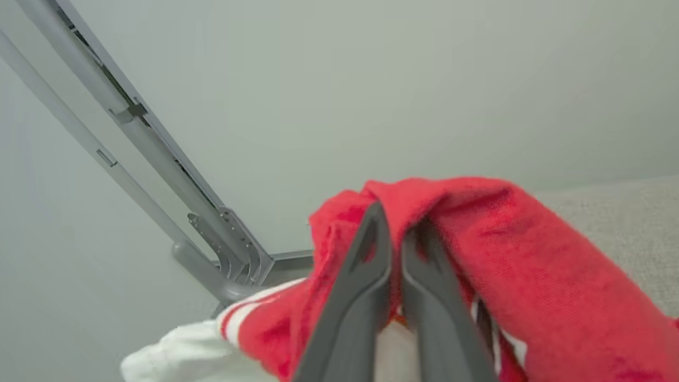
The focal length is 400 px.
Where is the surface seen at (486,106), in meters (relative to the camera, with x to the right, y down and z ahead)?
(0.221, -0.128, 0.569)

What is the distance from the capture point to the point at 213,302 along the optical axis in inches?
34.66

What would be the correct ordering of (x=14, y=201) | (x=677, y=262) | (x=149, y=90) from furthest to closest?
(x=149, y=90)
(x=14, y=201)
(x=677, y=262)

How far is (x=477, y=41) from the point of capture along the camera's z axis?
51.5 cm

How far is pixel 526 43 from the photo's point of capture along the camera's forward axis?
496 millimetres

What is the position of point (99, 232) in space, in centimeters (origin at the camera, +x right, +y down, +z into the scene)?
(-40.5, 7.0, 70.1)

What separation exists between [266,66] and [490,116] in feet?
1.19

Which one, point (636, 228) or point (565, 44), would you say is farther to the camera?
point (565, 44)

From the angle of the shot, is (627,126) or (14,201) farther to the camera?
(14,201)

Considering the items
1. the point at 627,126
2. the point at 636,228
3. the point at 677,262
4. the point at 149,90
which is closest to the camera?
the point at 677,262

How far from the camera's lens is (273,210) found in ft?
2.84

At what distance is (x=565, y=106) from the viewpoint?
0.53 metres

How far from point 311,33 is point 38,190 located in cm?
47.7

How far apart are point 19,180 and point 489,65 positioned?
0.70m

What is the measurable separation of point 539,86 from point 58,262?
2.521 feet

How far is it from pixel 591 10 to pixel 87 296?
2.782 feet

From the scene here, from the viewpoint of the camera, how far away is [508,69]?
1.720 ft

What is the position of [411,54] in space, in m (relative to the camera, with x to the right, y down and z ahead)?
(0.104, -0.197, 0.557)

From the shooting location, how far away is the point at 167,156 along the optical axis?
828 mm

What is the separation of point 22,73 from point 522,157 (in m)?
0.79

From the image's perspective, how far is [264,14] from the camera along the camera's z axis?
586mm

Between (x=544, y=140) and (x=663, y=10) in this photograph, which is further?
(x=544, y=140)

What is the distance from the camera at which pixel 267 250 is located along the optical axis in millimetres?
969
